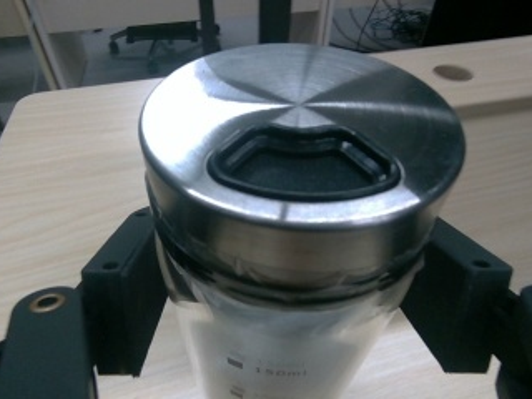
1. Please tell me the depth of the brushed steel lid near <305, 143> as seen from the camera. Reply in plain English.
Seen from the camera, the brushed steel lid near <305, 143> lies at a depth of 6.5 cm.
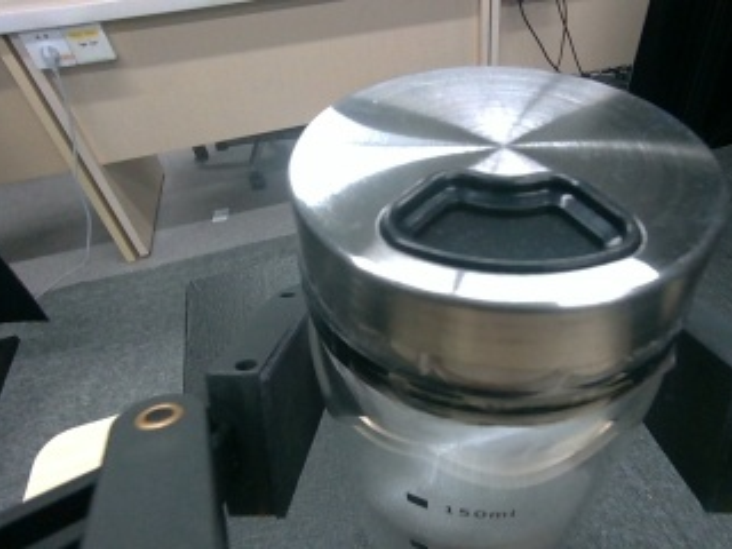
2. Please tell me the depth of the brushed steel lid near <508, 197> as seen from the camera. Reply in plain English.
Seen from the camera, the brushed steel lid near <508, 197> lies at a depth of 6.5 cm.
